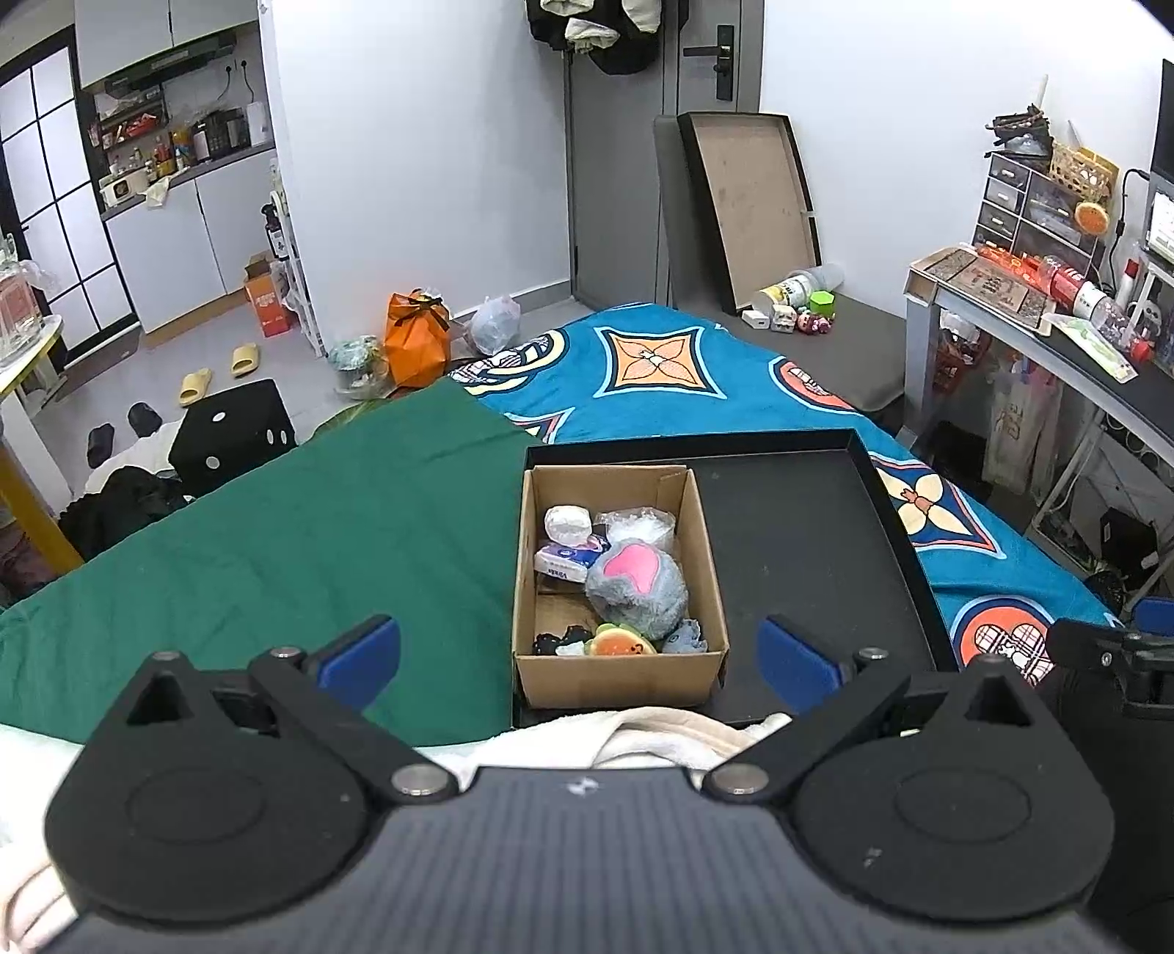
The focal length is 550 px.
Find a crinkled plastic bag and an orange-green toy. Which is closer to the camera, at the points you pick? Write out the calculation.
Crinkled plastic bag: pixel (637, 523), depth ≈ 44.2 cm
Orange-green toy: pixel (622, 641), depth ≈ 38.3 cm
Compare the depths: 38.3 < 44.2
Closer to the camera: orange-green toy
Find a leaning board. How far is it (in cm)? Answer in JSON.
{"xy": [749, 199], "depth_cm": 89.4}
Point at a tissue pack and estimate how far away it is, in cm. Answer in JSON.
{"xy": [566, 562], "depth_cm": 43.7}
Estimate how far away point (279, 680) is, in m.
0.077
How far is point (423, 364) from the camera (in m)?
1.369
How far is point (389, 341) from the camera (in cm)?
138.1
